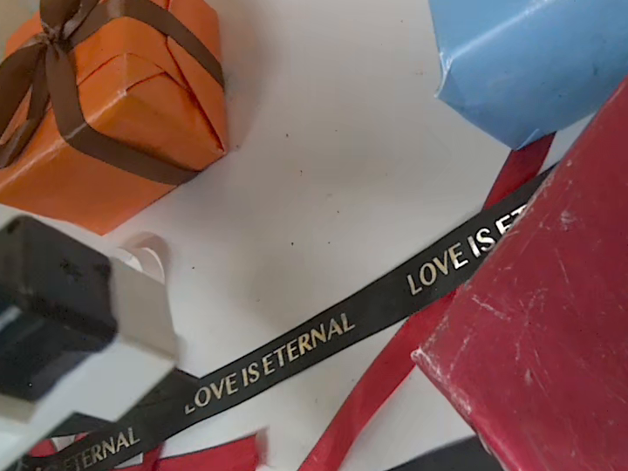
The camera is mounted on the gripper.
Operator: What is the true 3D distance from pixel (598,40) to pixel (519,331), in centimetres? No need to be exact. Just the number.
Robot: 12
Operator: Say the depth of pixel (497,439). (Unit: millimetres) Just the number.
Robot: 176
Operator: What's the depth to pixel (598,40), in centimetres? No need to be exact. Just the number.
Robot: 22
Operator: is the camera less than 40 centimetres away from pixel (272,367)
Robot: Yes.
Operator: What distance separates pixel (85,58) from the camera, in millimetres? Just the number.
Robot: 420
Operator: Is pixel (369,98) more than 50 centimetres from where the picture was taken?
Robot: No.
